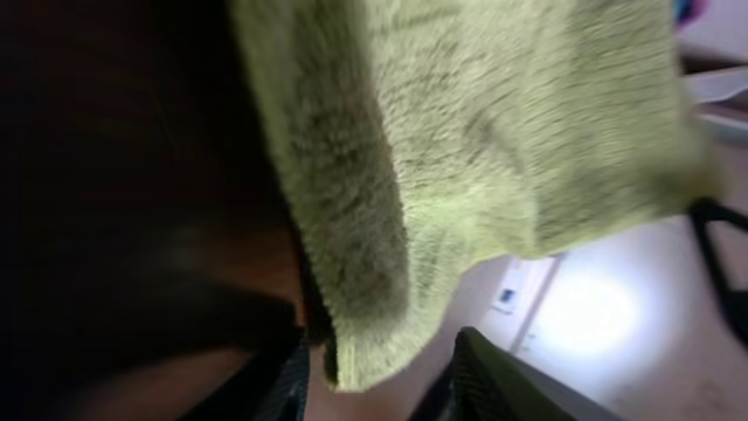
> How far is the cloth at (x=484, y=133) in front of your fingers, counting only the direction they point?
Approximately 2.7in
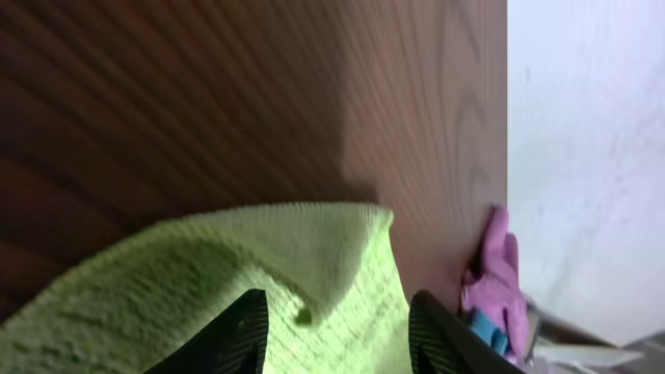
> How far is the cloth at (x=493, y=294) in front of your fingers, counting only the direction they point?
Approximately 9.6in
